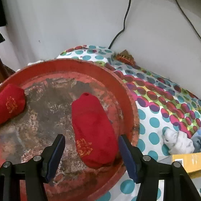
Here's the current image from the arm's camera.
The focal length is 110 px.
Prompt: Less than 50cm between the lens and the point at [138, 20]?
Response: Yep.

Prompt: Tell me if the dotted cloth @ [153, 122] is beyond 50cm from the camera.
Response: Nope.

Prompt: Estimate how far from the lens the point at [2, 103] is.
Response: About 15.2cm.

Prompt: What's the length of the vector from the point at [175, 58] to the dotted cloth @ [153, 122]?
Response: About 20.7cm.

